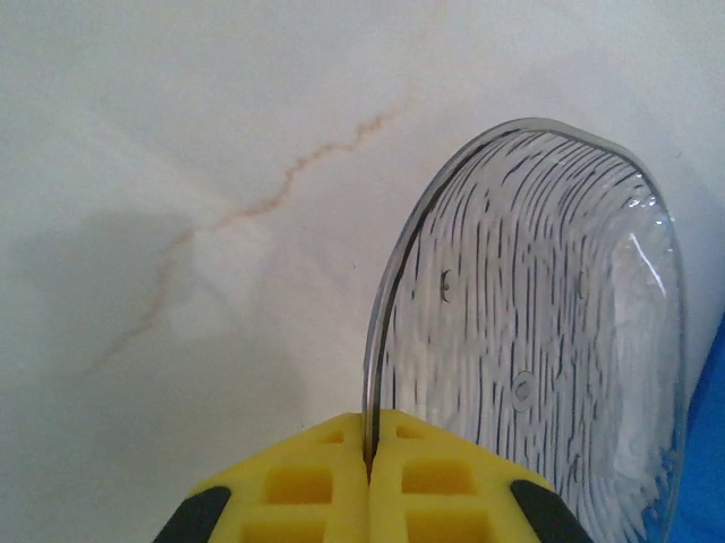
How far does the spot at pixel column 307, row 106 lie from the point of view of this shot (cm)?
Around 11.3 cm.
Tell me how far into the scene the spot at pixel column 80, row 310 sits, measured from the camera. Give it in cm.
The spot at pixel column 80, row 310 sits about 9.1 cm away.
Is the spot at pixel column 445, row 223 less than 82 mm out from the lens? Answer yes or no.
No
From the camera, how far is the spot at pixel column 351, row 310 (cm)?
Around 12.0 cm.
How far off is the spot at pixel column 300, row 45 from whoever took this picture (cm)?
The camera is 11.2 cm from the spot at pixel column 300, row 45.
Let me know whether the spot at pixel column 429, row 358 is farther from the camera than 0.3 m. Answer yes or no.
No
